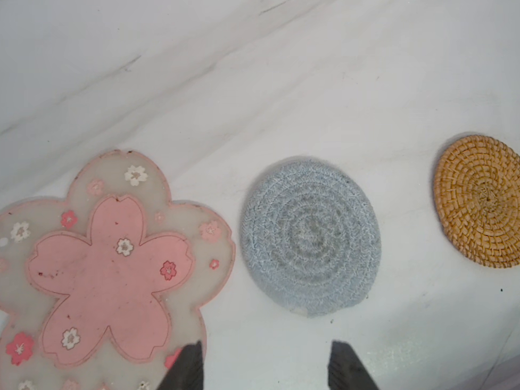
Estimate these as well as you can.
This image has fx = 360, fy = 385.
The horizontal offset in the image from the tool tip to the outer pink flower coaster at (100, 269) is 10.7 cm left.
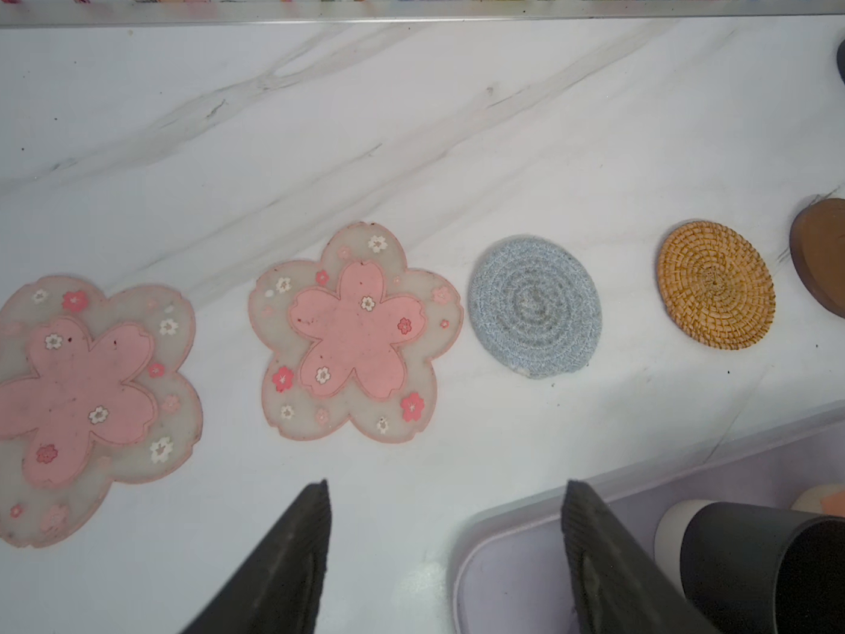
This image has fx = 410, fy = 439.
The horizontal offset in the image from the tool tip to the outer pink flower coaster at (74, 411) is 23.7 cm left.
